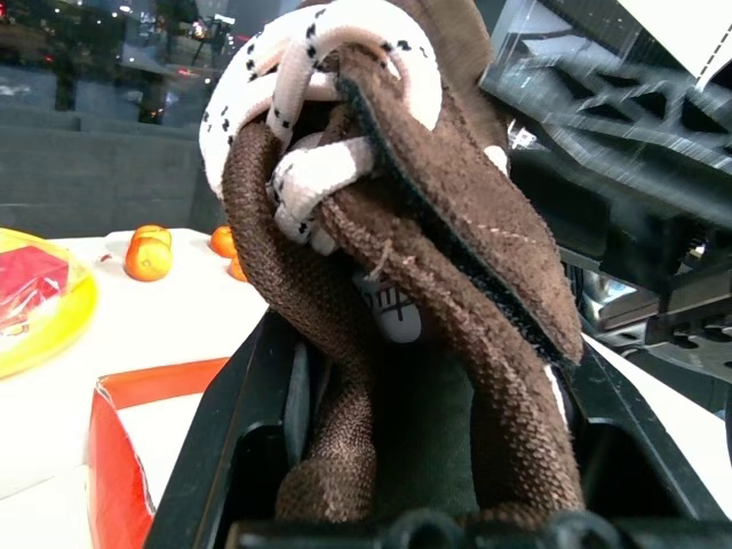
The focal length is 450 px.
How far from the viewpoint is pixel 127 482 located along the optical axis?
0.702 ft

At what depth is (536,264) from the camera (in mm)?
62

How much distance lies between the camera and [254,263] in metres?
0.07

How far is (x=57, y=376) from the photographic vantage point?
1.032 ft

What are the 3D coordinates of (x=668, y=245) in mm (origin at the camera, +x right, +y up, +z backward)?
(73, 8, -109)

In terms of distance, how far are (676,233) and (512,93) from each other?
0.05 meters

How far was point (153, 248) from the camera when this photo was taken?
48.0cm

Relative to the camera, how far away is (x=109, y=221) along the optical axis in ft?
1.69

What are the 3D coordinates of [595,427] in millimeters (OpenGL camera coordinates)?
(32, -21, -64)

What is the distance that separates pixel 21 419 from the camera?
0.28 metres

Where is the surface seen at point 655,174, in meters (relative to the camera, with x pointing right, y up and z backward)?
(0.054, 0.019, -0.083)

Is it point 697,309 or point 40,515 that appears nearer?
point 697,309

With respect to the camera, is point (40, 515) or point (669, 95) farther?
point (40, 515)

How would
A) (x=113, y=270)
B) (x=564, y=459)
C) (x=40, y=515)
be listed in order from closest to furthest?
1. (x=564, y=459)
2. (x=40, y=515)
3. (x=113, y=270)

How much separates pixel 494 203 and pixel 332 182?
2.3 centimetres

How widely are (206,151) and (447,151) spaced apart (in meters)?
0.04

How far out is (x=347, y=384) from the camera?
6.9 cm

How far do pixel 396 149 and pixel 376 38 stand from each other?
0.054 ft

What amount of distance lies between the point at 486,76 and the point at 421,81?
35 mm

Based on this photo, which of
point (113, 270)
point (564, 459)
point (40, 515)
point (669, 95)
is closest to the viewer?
point (564, 459)

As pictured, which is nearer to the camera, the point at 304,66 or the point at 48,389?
the point at 304,66

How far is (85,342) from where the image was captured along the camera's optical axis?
0.35 m

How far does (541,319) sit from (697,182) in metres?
0.05
